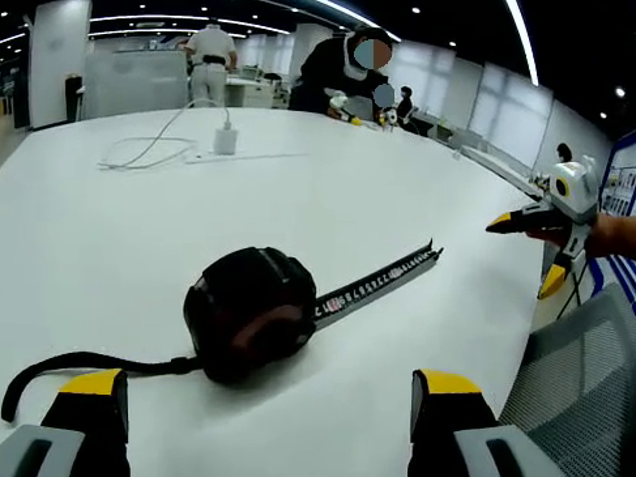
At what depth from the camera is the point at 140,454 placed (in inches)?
4.01

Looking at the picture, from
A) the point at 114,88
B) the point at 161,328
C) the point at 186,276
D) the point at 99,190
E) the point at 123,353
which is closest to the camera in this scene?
the point at 123,353

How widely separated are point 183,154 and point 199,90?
2.537 metres

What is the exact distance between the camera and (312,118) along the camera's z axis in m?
1.174

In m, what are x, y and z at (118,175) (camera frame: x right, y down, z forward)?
(-0.327, -0.110, 0.364)

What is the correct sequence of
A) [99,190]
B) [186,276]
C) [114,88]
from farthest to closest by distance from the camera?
[114,88] → [99,190] → [186,276]

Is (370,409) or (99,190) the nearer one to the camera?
(370,409)

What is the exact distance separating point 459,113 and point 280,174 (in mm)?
5791

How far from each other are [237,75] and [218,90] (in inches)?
107.77

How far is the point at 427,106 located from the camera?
5177mm

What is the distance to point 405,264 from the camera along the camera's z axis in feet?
1.069

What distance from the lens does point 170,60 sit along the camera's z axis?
0.832 metres

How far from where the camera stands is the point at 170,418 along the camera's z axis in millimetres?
130

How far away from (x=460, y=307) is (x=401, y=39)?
22.638 ft

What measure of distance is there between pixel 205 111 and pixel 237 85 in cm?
228.1

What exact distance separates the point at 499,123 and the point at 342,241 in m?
5.716

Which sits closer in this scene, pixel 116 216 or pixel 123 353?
pixel 123 353

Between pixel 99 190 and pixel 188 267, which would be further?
pixel 99 190

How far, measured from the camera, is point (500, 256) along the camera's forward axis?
18.46 inches

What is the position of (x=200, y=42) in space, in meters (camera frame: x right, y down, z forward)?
(-1.078, -1.975, 2.053)

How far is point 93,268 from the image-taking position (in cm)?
20.6

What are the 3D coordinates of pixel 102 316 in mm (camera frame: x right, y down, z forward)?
(-176, 65, 171)

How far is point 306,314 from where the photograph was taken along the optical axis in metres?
0.174
